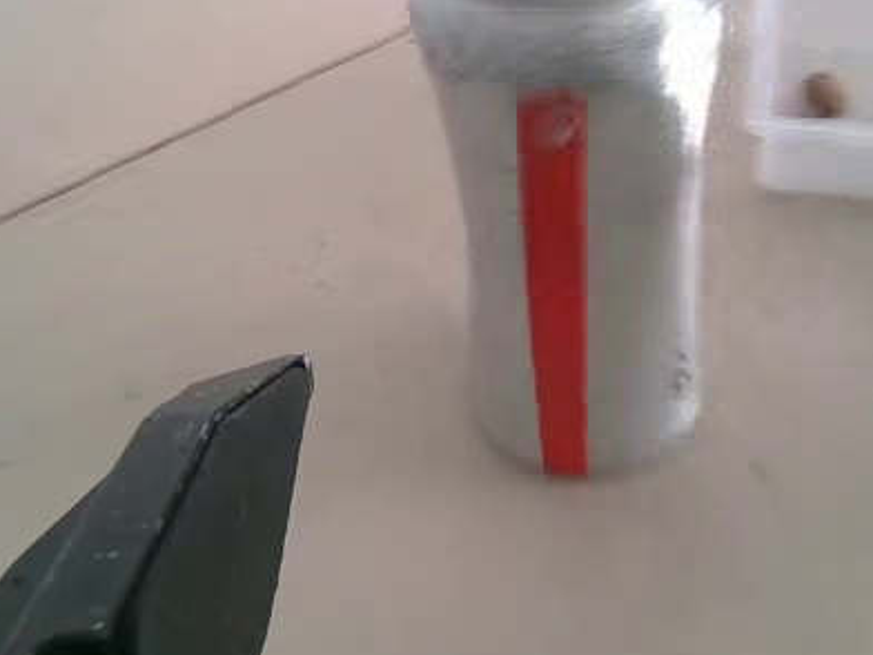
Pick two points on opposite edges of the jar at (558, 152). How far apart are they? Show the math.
True size ≈ 4.5 cm
Endpoints: (450, 152), (702, 152)
Apparent size = 702 - 450 = 252 px
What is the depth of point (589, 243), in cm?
15.7
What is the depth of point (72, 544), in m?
0.064
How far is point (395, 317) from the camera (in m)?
0.237
